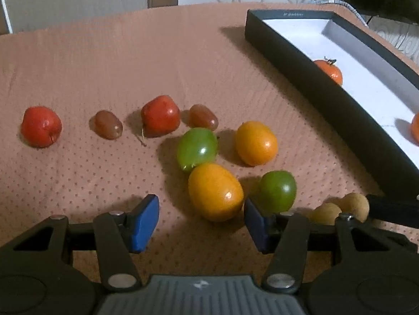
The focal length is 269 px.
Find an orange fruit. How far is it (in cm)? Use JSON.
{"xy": [215, 192], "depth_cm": 15.3}
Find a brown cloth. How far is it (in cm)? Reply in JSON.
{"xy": [95, 64], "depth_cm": 28.3}
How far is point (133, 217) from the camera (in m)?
0.11
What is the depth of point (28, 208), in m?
0.16
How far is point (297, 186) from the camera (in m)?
0.19
